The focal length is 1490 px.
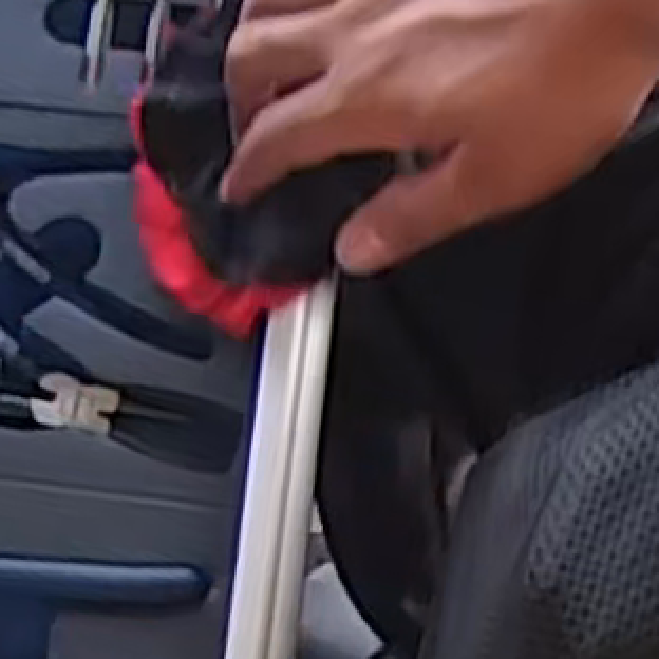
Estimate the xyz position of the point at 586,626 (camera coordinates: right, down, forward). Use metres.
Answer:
(0.059, 0.069, 0.346)

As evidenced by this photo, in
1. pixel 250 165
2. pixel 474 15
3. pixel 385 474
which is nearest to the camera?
pixel 474 15

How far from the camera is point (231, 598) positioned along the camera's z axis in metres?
0.503

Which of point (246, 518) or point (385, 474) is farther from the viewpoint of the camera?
point (385, 474)

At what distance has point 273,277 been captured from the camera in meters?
0.500

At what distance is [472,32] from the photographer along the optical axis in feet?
1.478

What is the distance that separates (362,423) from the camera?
2.382 feet

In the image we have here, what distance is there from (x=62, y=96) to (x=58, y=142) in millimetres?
19

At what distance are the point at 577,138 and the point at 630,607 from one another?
0.525ft

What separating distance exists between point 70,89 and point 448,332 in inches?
6.78

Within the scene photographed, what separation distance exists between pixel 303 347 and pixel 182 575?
0.088 metres

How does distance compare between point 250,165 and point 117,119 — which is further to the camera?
point 117,119

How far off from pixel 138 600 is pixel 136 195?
0.149 meters

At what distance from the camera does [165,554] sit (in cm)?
50.9

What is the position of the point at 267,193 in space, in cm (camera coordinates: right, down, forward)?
(-2.1, -4.6, 51.0)

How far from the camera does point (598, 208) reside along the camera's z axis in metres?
0.506

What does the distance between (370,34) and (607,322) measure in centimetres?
11.9

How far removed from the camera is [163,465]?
0.524 meters

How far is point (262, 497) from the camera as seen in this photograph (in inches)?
19.89

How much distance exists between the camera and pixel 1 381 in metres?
0.537

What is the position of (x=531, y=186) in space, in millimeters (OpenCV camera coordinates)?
(61, -43, 456)

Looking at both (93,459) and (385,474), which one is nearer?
(93,459)

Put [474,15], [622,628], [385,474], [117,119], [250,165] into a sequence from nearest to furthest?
[622,628]
[474,15]
[250,165]
[117,119]
[385,474]
